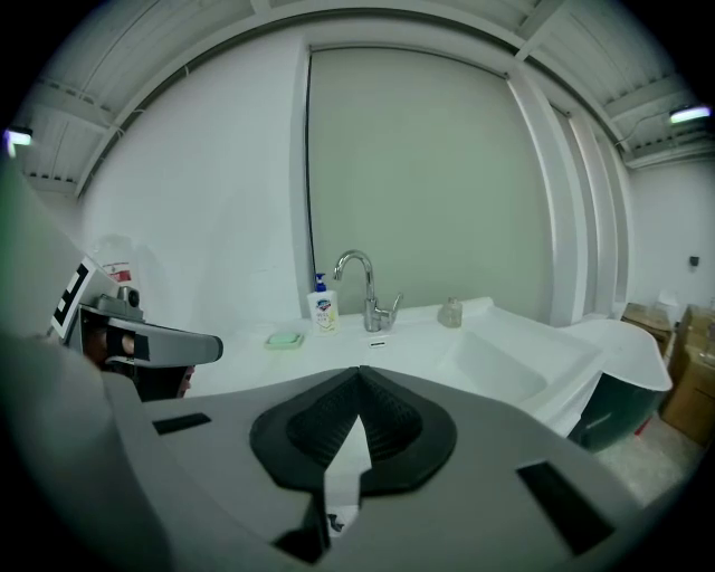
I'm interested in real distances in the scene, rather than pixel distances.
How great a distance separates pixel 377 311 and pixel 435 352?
0.23m

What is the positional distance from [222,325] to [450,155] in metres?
1.32

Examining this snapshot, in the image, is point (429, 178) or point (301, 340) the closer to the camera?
point (301, 340)

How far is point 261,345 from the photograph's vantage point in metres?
0.49

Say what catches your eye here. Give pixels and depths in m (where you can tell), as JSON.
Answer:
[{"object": "small jar", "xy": [451, 313], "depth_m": 0.520}, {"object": "bottle", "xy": [323, 308], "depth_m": 0.500}, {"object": "faucet", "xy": [366, 287]}, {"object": "green soap dish", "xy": [283, 340], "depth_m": 0.498}]

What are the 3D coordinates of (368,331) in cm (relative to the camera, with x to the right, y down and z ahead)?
(2.9, 15.5, 54.1)

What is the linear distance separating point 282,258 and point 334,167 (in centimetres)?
47.8

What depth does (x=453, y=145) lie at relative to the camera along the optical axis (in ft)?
2.17

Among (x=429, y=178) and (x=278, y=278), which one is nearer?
(x=278, y=278)

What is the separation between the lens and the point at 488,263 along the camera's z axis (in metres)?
0.74

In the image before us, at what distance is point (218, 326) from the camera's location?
0.57 meters

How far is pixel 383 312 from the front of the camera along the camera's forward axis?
1.659ft

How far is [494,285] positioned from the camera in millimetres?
753

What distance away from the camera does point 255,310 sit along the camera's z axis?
574 millimetres

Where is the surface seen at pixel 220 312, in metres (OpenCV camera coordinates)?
(-0.563, 0.115, 0.568)

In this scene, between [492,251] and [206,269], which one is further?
[492,251]

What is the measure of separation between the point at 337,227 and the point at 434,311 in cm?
51.6

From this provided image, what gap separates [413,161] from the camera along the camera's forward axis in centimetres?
66.9
